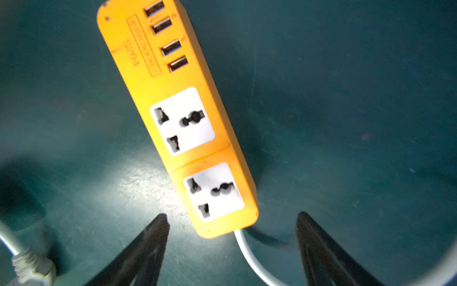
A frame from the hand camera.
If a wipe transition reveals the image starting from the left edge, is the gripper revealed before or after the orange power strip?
after
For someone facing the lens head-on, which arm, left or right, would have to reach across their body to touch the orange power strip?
left
